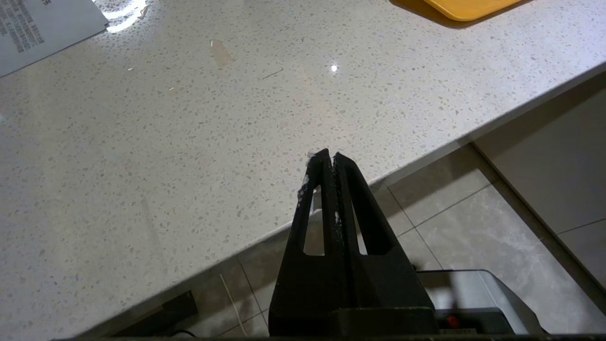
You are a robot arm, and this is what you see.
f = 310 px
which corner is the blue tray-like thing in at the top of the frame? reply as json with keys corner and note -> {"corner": "top right", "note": "it's yellow-orange, not blue"}
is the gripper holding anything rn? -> No, it's empty
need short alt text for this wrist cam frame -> Black gripper over a speckled countertop edge
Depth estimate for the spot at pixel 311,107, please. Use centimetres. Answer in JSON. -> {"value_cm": 30.6}
